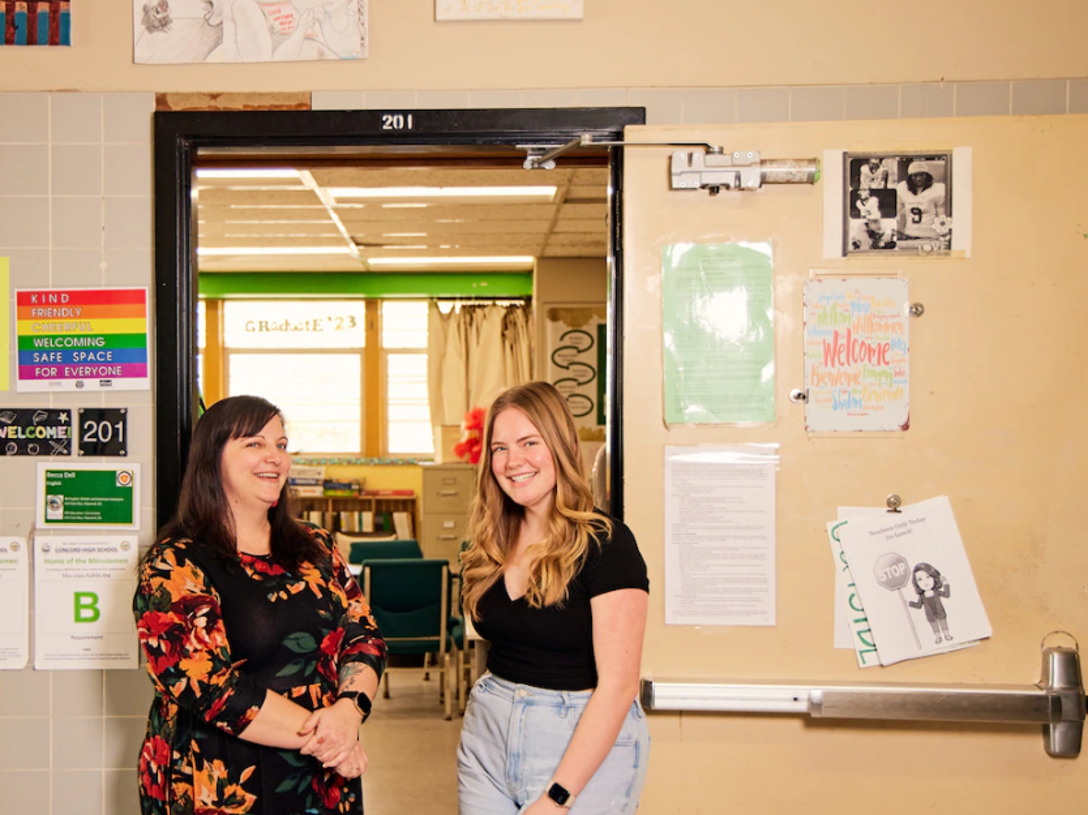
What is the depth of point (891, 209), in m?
2.125
